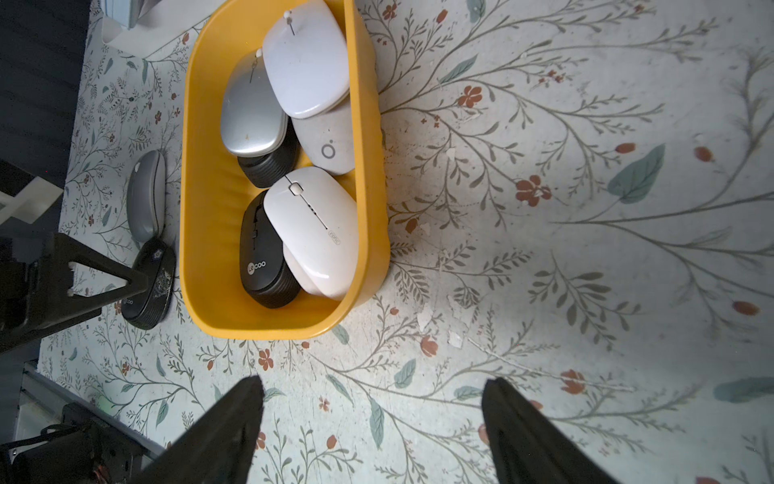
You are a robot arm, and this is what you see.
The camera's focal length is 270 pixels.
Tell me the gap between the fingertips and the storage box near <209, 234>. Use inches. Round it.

8

